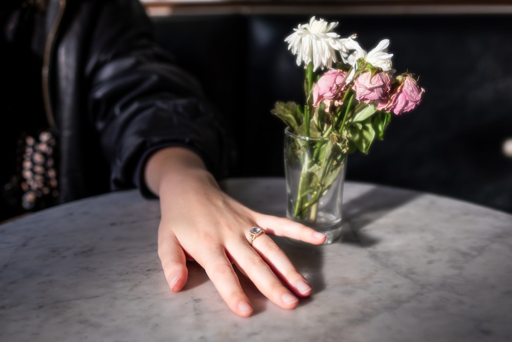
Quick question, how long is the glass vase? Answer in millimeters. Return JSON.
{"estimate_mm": 117}
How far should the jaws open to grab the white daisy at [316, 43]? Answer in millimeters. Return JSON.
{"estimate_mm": 63}
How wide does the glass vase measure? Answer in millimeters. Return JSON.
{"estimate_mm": 65}
